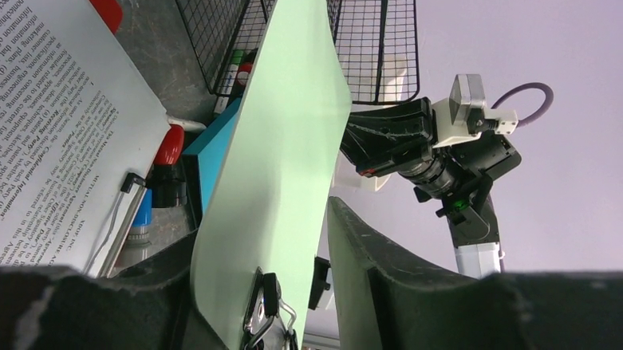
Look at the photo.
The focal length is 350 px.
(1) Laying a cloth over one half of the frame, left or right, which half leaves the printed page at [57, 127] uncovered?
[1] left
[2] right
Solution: 2
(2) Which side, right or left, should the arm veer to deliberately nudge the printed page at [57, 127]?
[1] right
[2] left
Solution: 2
